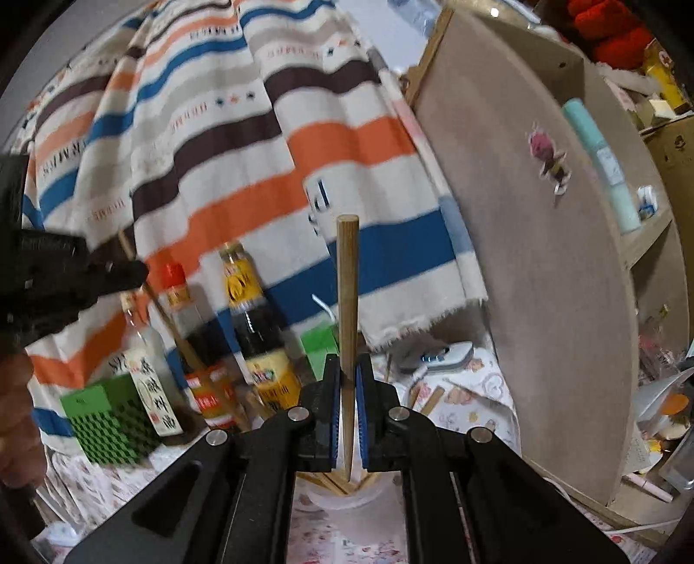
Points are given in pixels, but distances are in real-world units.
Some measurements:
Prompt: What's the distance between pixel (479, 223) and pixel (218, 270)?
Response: 32.5 cm

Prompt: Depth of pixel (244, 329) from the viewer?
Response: 30.5 cm

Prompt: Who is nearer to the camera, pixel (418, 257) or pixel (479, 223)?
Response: pixel (479, 223)

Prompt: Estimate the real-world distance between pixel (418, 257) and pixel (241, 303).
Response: 21.4 cm

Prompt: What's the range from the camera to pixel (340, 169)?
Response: 26.1 cm

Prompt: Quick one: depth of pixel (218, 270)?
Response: 32.8 cm

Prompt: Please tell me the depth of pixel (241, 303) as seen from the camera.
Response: 30.4 cm

